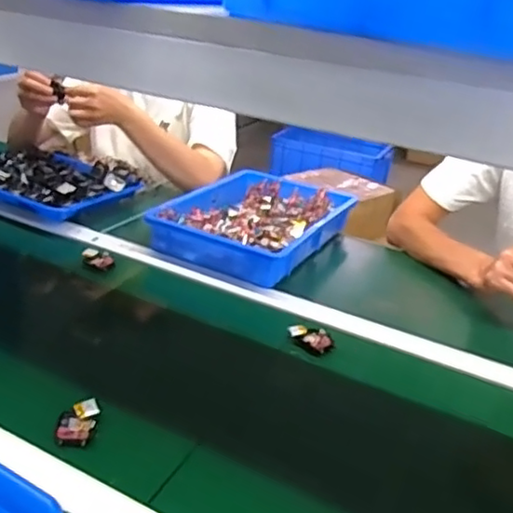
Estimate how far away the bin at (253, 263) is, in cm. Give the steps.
Endpoints: (148, 210), (314, 255)
True size ≈ 30.5 cm
Size in pixels = sqrt((314 - 148)^2 + (255 - 210)^2) = 172 px
Focal length ≈ 630 px
Distance = focal length * true size / size in pixels = 630 * 30.5 / 172 = 111.7 cm
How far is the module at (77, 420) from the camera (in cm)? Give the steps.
Endpoints: (81, 400), (81, 448)
True size ≈ 4.9 cm
Size in pixels = 448 - 400 = 48 px
Distance = focal length * true size / size in pixels = 630 * 4.9 / 48 = 64.3 cm
